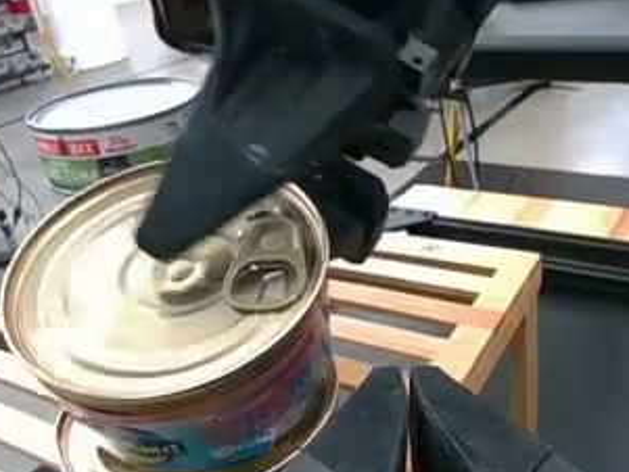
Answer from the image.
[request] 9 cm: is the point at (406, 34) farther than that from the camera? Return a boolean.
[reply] True
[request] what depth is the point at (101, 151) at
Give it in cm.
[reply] Around 30.6 cm
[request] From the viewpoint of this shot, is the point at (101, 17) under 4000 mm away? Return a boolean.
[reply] False
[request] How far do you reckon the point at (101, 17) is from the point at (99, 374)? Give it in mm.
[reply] Around 6068 mm
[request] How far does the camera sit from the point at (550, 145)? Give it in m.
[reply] Around 3.011 m
